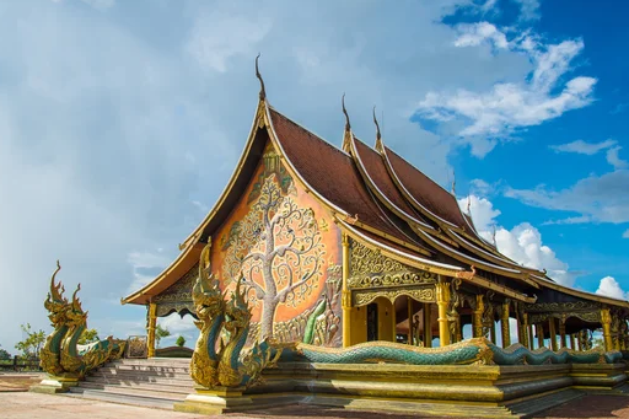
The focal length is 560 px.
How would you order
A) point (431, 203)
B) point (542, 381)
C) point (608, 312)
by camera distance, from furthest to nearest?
1. point (431, 203)
2. point (608, 312)
3. point (542, 381)

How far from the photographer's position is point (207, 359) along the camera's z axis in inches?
307

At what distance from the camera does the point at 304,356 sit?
9.48 m

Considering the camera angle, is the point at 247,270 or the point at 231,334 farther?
the point at 247,270

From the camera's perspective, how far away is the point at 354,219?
35.6ft

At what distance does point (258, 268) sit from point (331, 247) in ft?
6.06

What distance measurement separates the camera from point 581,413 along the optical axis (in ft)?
26.6

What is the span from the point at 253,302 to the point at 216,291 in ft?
12.7

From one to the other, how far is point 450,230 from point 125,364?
896 centimetres

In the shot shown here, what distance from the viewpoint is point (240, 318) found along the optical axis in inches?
323

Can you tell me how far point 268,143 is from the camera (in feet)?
42.7

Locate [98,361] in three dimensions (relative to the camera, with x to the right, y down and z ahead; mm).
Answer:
(-4488, 3171, 11573)

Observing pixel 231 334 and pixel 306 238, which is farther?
pixel 306 238

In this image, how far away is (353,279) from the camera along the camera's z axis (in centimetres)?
1069

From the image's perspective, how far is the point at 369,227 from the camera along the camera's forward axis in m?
11.2

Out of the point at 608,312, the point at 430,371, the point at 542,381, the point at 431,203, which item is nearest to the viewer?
the point at 430,371

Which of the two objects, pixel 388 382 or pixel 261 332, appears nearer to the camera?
pixel 388 382

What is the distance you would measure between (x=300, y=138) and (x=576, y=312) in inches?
339

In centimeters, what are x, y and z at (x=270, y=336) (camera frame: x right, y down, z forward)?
(-89, 259, 1141)

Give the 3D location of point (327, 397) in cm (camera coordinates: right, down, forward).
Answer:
(21, 301, 891)

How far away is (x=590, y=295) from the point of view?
14.3 meters

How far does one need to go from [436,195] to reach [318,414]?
1284 cm

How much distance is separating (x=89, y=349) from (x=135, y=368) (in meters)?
1.29
